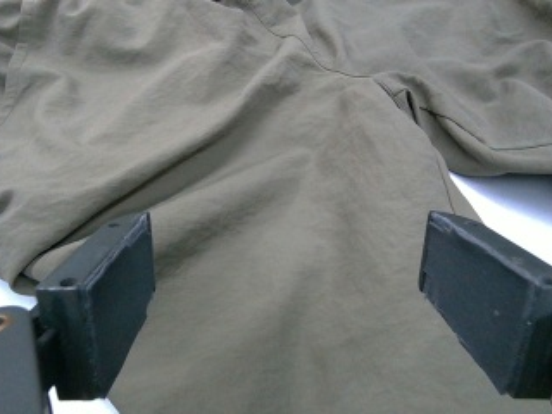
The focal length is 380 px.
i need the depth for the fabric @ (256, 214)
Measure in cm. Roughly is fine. 21 cm
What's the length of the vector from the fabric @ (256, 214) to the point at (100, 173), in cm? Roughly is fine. 10 cm
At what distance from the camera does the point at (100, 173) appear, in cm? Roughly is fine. 22 cm
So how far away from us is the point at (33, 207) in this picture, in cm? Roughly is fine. 18 cm
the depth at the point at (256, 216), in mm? 207 mm
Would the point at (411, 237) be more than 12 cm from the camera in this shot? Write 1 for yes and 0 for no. 1
